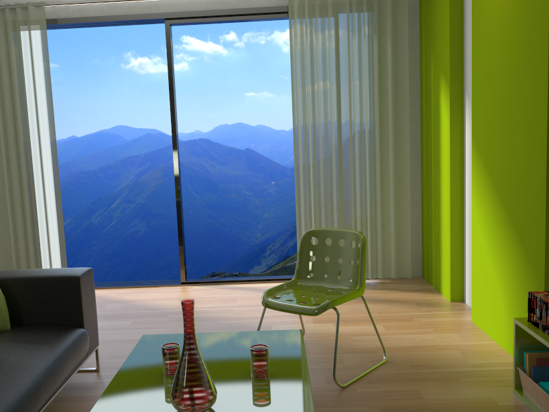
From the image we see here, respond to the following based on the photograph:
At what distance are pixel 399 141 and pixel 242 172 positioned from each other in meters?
6.58

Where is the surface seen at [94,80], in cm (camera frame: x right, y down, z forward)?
(-336, -233, 1103)

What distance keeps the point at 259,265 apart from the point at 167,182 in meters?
2.45

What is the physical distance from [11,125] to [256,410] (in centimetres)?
420

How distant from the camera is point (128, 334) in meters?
4.12

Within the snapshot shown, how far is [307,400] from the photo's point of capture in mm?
2140

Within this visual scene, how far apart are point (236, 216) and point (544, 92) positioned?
9.05 metres

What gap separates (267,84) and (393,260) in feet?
22.4

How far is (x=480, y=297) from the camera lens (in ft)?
13.0

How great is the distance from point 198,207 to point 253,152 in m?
1.52

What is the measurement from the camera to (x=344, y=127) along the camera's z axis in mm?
5278

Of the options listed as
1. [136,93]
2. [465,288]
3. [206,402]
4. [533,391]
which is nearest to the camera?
[206,402]

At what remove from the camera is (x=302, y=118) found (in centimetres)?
525

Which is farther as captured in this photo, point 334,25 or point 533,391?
point 334,25

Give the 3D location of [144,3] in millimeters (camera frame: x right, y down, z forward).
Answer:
(-1156, -1799, 5291)

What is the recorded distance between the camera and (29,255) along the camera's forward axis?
17.6 ft

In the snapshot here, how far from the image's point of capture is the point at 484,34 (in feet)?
12.3

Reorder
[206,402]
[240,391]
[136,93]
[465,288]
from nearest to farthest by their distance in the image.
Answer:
[206,402], [240,391], [465,288], [136,93]

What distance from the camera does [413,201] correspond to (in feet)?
18.0

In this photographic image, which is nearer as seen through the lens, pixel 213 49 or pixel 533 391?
pixel 533 391

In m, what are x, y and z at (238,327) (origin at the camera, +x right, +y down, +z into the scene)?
(-0.26, 0.86, 4.19)

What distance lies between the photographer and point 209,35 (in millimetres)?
11365

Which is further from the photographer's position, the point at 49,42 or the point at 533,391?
the point at 49,42
